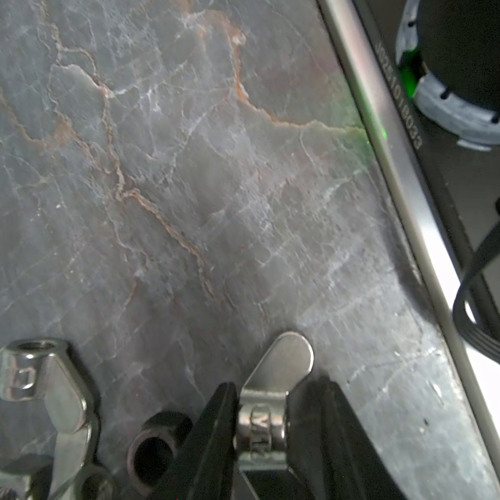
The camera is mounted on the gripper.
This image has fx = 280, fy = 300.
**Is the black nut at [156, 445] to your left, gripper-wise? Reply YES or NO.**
YES.

